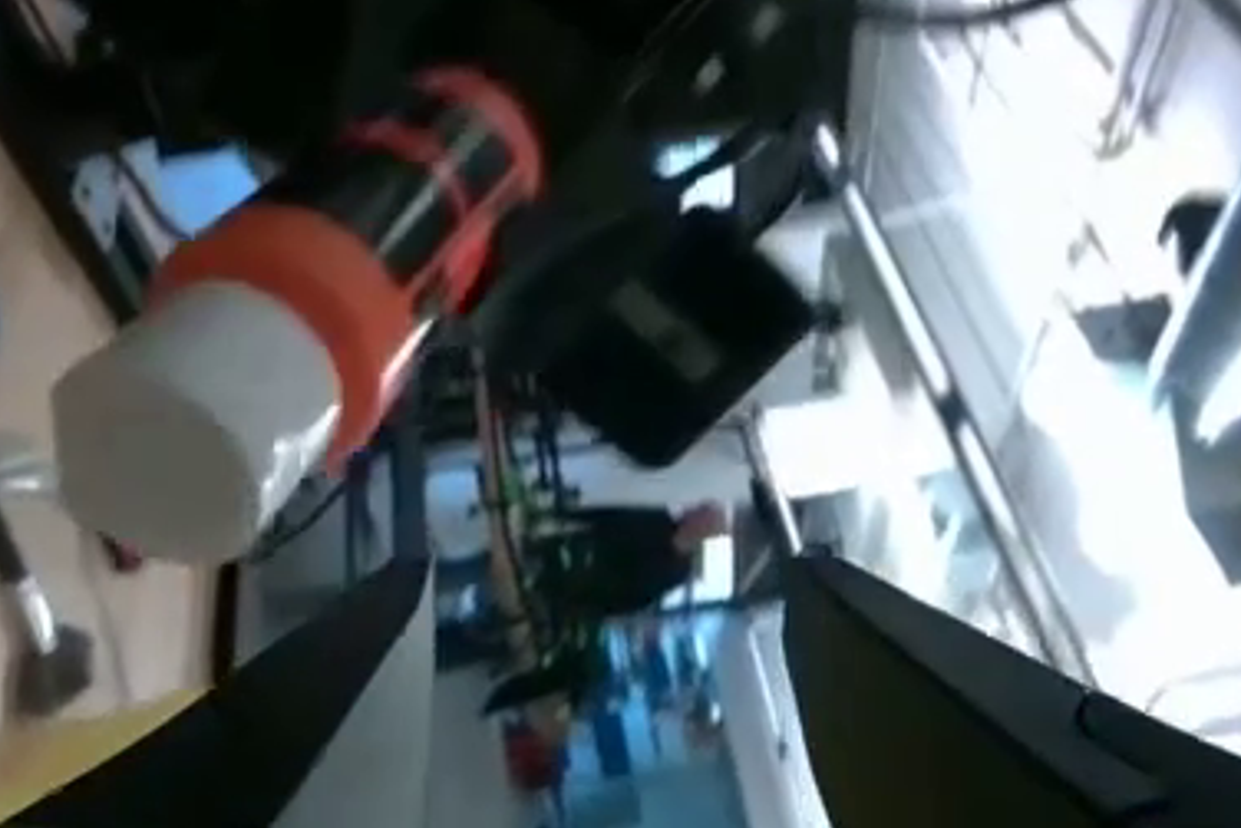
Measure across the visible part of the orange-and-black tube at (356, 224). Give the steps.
Physical span ≈ 3.2 cm
Opposite edges: (291, 167), (453, 308)
Span in the image = √((453 − 291)² + (308 − 167)²) = 215 px
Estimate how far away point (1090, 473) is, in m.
3.414
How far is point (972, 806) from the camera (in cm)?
7.1
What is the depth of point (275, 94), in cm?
22.2
